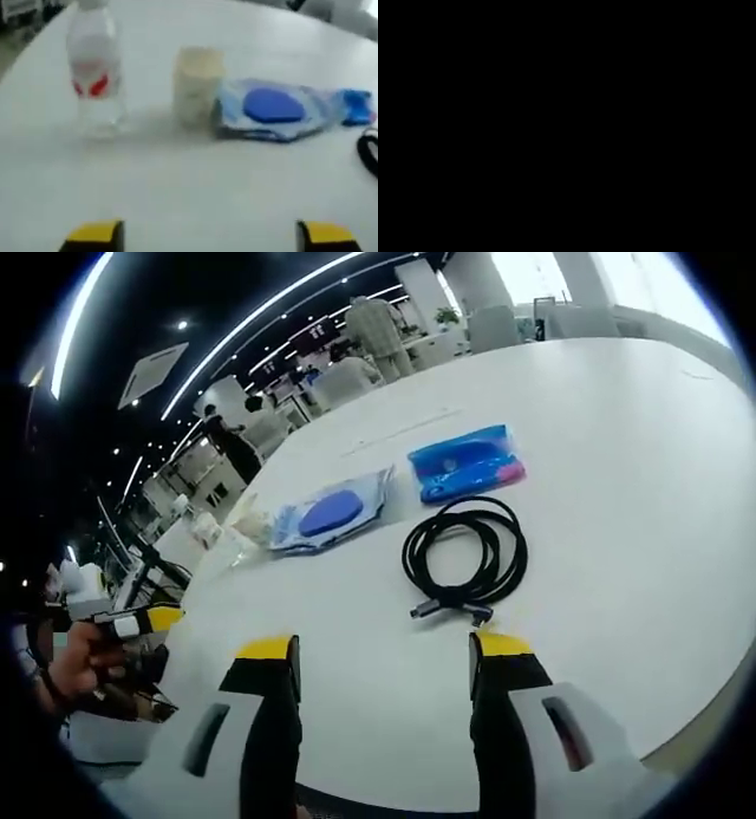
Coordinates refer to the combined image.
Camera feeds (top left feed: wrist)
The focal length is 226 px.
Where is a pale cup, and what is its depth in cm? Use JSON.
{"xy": [199, 86], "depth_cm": 24.5}
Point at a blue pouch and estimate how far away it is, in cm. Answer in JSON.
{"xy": [278, 107], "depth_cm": 33.3}
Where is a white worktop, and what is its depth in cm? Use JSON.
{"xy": [177, 189], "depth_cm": 22.1}
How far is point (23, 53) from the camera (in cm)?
35.7
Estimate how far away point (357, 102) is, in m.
0.386
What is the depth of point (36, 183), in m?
0.185
